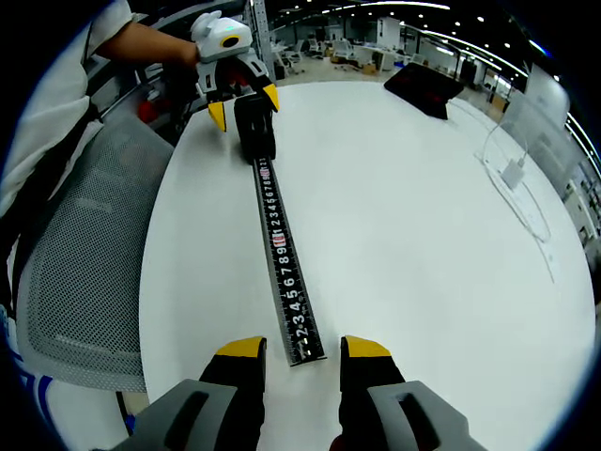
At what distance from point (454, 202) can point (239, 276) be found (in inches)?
10.54

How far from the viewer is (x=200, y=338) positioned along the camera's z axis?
0.14 m

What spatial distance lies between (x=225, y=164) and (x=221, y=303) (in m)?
0.19

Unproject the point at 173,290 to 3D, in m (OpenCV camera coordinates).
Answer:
(-0.129, 0.051, 0.162)

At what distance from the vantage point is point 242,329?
14.5 cm

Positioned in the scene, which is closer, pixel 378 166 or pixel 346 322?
pixel 346 322

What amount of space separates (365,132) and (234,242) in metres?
0.26

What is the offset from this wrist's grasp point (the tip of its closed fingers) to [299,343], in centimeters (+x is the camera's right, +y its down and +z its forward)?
(-0.7, 1.1, 0.1)

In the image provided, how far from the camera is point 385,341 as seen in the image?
133 millimetres

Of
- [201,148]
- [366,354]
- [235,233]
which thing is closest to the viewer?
[366,354]

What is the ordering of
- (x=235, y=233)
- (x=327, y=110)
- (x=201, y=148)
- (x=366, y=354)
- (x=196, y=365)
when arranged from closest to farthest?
(x=366, y=354) < (x=196, y=365) < (x=235, y=233) < (x=201, y=148) < (x=327, y=110)

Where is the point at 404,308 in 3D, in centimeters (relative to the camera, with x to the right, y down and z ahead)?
(8.5, 5.9, 14.5)

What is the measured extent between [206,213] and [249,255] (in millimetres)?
81

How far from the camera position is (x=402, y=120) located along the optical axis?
0.31m

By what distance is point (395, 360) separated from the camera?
0.408 ft

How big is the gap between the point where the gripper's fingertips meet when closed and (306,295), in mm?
30

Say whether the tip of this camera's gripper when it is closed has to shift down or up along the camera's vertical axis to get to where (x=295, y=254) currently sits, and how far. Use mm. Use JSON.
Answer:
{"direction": "up", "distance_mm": 49}

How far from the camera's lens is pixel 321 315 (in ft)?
0.49

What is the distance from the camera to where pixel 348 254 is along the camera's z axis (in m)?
0.17

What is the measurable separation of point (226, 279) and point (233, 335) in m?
0.05

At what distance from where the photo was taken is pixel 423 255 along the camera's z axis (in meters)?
0.17

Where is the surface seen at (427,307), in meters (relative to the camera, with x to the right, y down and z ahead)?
(0.109, 0.060, 0.143)

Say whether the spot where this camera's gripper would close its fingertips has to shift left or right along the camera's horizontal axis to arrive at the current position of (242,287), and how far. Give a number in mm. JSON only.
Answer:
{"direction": "left", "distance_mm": 56}

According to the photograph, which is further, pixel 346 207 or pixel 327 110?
pixel 327 110

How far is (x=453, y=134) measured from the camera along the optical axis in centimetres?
29.9

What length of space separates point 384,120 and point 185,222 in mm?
372

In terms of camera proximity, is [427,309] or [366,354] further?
[427,309]
